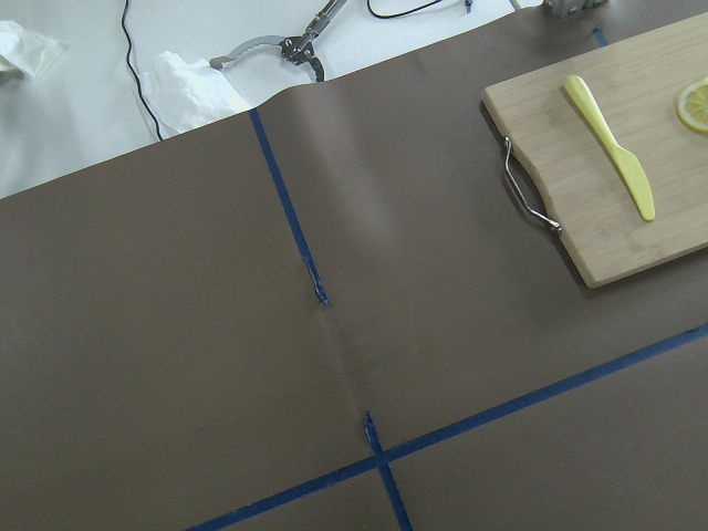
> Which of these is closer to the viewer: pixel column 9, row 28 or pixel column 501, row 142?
pixel column 501, row 142
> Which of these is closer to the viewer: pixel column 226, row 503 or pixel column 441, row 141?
pixel column 226, row 503
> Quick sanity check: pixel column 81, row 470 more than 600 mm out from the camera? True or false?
False.
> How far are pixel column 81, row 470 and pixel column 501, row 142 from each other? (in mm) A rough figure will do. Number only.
520
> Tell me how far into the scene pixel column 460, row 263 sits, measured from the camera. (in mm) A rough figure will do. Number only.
503
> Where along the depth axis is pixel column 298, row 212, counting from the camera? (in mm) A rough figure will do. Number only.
538
